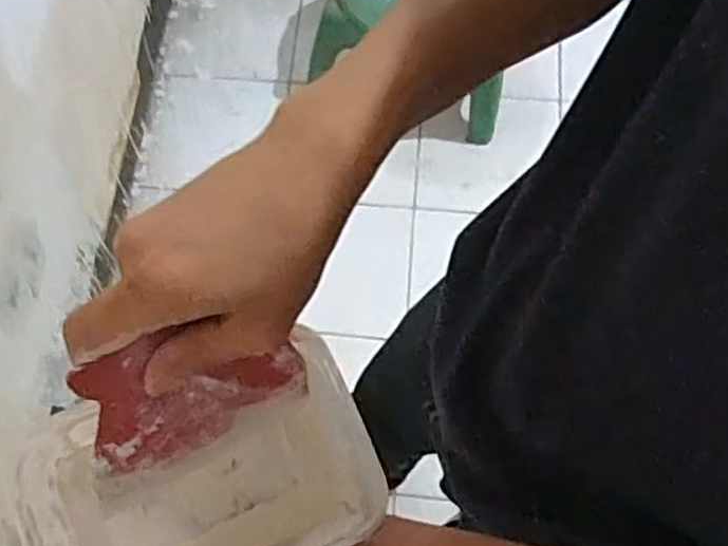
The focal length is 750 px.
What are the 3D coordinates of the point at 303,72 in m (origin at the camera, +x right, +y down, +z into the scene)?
(-0.147, -0.468, 1.810)

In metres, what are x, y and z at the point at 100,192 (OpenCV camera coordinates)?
(-0.536, -0.164, 1.503)

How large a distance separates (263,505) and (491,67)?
253mm

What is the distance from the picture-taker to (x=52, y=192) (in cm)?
132.4

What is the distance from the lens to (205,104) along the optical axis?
182.0 cm

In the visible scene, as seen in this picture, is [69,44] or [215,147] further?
[215,147]

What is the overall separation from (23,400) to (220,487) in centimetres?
85.6

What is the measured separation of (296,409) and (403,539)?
0.091 metres

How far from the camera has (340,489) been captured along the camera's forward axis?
394mm

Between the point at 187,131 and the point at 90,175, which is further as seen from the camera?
the point at 187,131

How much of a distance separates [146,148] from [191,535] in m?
1.447

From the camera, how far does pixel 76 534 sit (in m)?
0.375

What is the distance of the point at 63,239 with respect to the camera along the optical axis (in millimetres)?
1366

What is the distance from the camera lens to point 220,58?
1.861m

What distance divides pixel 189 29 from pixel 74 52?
489 mm

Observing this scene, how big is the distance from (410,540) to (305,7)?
1.684 meters

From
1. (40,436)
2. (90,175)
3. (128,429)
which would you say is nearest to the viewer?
(128,429)

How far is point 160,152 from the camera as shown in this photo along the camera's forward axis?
174.3 centimetres

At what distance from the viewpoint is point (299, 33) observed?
6.071 ft

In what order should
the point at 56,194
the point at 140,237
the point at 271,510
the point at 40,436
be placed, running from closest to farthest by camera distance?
the point at 140,237, the point at 271,510, the point at 40,436, the point at 56,194

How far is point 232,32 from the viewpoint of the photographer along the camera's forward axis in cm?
187.9

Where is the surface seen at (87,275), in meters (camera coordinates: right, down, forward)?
(-0.521, 0.003, 1.375)

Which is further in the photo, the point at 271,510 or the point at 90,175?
the point at 90,175
